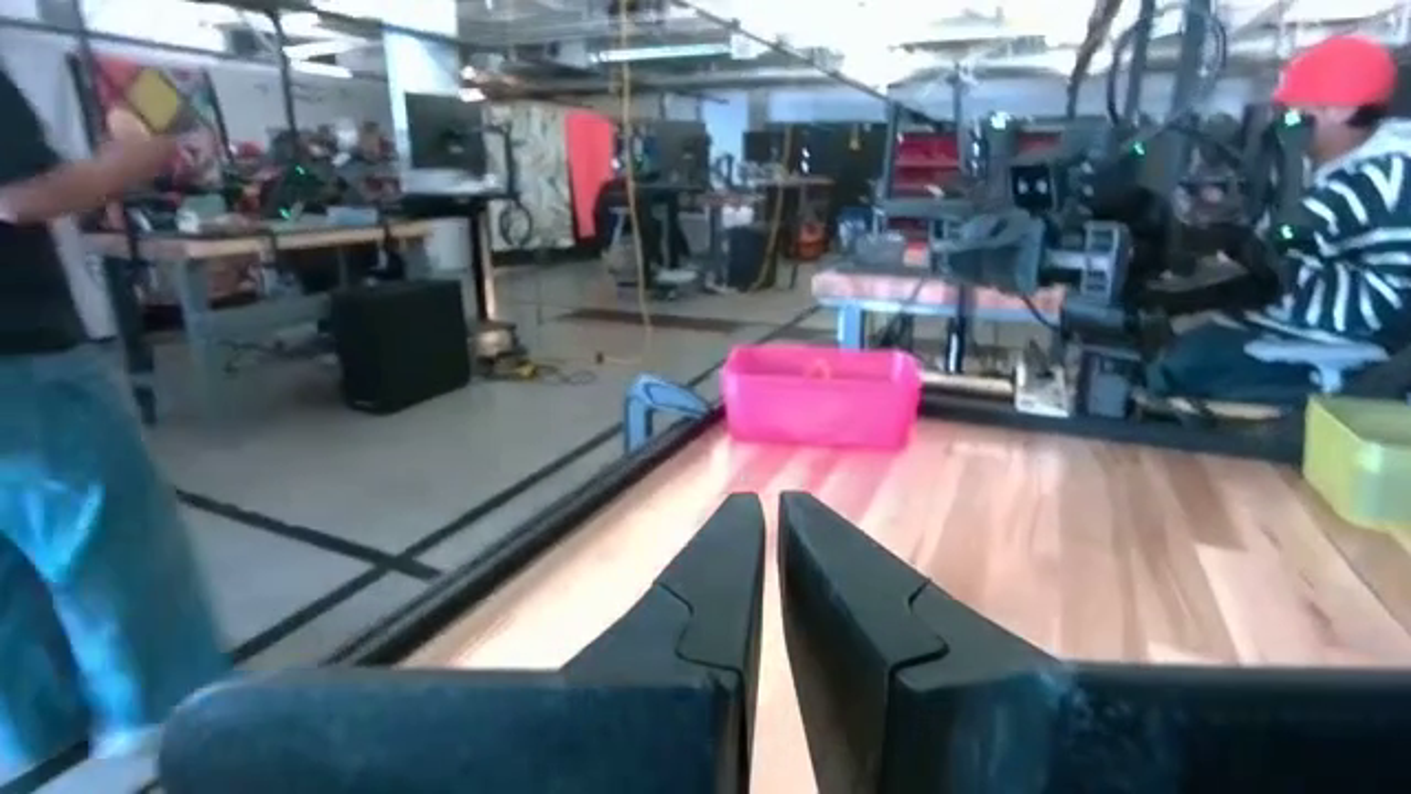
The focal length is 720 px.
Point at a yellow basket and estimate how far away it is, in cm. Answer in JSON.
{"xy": [1345, 433], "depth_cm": 53.0}
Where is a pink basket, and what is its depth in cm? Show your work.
Pixel: (810, 395)
Edge pixels: (724, 389), (918, 402)
Span in the image = √((918 − 724)² + (402 − 389)²) = 194 px
True span ≈ 17.7 cm
Depth = focal length × true span ÷ span in the image = 720 × 17.7 ÷ 194 = 65.7 cm
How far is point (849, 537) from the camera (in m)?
0.09
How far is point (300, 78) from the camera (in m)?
4.25
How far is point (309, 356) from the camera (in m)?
3.98
